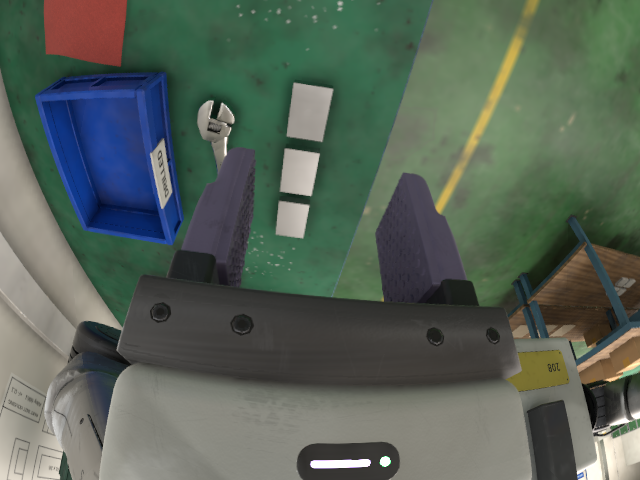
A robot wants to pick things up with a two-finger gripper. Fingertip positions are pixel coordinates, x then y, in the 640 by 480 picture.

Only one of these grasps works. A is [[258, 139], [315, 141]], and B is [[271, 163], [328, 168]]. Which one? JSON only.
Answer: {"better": "B", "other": "slips"}

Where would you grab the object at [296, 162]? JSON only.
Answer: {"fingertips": [[276, 165], [322, 172]]}

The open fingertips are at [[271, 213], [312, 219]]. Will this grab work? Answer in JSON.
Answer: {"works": true}

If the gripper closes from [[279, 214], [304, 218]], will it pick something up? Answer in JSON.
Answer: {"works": false, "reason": "too_narrow"}

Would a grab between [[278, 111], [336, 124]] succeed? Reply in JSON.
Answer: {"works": true}

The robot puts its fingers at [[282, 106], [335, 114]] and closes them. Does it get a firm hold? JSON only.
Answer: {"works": true}

